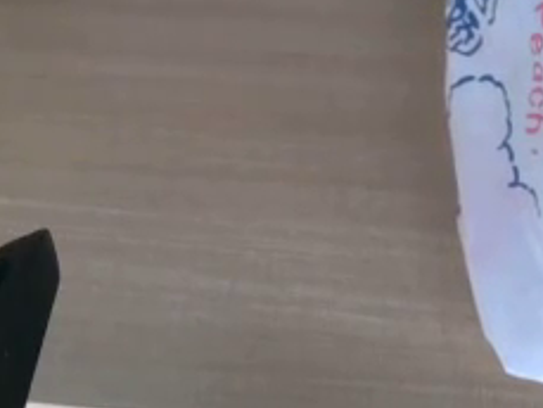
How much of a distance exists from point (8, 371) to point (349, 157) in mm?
419

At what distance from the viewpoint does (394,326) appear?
434 millimetres

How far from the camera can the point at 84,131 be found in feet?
1.725

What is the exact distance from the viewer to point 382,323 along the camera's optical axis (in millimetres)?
435

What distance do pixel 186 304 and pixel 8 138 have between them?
0.177 m

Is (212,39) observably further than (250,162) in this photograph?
Yes

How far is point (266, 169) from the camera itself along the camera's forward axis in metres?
0.507

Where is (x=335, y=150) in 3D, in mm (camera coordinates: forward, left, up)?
(519, -40, 33)

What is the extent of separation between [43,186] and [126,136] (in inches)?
2.53

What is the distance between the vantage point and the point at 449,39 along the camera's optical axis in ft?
1.547

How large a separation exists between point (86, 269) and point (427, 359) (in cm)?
20.2

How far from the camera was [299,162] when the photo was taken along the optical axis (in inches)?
20.16

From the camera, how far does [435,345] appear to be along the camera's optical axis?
42.8cm

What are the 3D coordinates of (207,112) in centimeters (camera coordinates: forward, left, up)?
(53.9, 4.5, 6.0)

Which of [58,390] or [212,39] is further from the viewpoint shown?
[212,39]

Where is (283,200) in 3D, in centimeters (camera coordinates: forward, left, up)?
(49.1, -0.6, 0.1)

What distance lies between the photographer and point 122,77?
22.05 inches

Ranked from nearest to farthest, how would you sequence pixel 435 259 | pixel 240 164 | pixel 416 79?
1. pixel 435 259
2. pixel 240 164
3. pixel 416 79

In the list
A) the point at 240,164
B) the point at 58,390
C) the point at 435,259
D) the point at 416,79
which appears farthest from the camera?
the point at 416,79

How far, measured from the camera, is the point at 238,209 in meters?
0.485

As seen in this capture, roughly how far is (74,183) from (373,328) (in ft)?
0.683

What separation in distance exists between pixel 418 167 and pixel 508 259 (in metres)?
0.129

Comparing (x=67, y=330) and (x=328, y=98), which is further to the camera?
(x=328, y=98)
